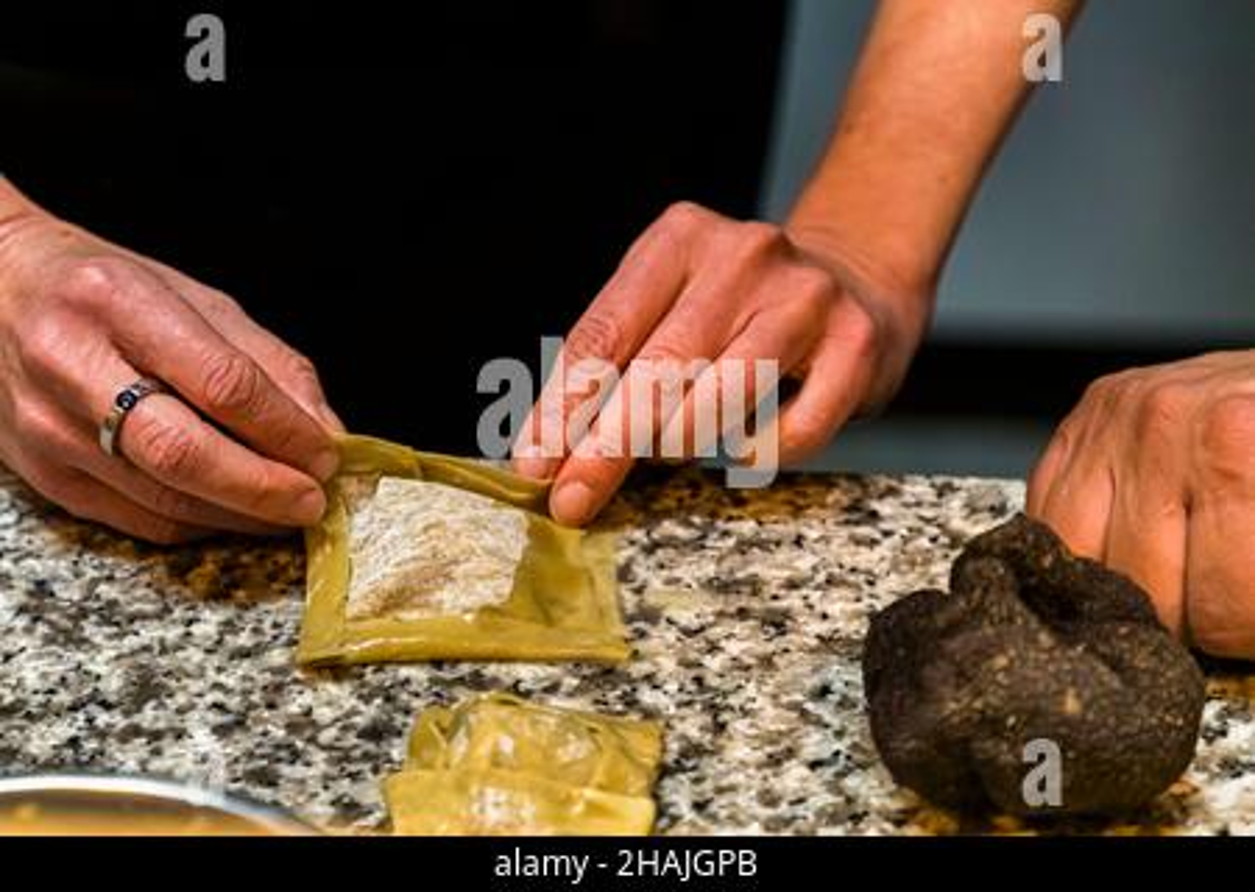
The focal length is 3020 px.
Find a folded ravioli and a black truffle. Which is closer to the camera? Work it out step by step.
Folded ravioli: pixel (450, 567), depth: about 73.7 cm
Black truffle: pixel (1030, 684), depth: about 64.5 cm
Comparison: 64.5 < 73.7
Answer: black truffle
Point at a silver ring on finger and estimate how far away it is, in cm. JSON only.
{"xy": [124, 411], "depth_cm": 75.2}
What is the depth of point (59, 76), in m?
0.925
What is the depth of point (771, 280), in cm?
83.4
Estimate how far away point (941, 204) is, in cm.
92.7
